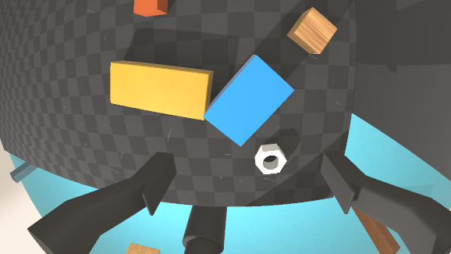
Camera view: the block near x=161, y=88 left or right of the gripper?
left
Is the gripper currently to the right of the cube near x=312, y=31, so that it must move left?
nope
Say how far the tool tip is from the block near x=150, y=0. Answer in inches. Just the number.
8.4
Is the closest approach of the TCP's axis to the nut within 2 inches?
nope
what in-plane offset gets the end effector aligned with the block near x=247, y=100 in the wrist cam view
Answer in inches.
left: 0.0, up: 0.5
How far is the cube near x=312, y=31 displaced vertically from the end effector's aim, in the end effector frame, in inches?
up: 3.4
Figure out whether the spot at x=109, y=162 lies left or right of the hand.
left
